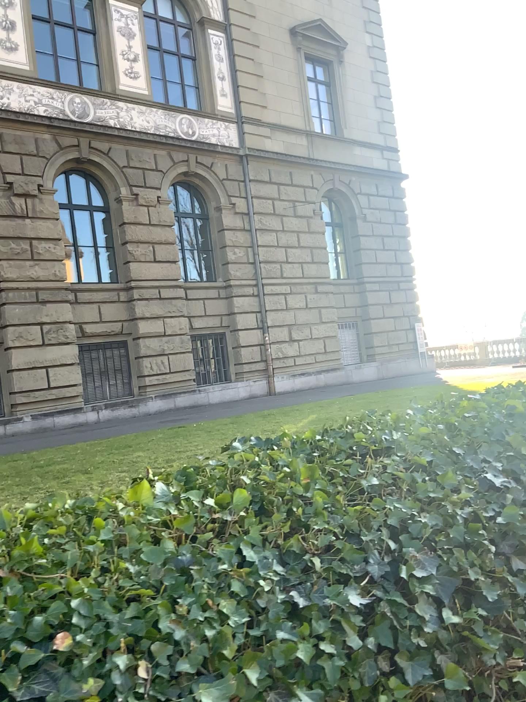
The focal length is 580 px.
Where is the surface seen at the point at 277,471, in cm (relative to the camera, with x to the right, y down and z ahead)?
(4, 36, 164)

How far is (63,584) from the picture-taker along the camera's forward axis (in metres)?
1.09

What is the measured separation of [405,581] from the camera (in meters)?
1.32

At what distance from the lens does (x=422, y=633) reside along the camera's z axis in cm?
119

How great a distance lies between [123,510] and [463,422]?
1.32m

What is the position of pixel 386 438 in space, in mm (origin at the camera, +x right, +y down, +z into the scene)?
(414, 317, 1937)

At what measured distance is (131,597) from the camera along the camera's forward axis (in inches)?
42.7

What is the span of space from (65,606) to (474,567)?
3.10ft

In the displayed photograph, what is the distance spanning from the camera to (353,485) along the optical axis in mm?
1609

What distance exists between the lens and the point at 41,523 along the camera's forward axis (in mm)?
1303

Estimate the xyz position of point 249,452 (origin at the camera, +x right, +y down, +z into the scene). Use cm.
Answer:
(-4, 34, 183)

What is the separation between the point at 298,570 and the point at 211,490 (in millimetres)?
339

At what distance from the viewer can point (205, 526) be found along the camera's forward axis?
1.37 meters

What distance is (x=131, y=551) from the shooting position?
3.97ft

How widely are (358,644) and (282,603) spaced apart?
0.54 ft

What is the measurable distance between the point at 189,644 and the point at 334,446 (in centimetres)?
91

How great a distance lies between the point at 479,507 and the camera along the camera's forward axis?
5.20 ft
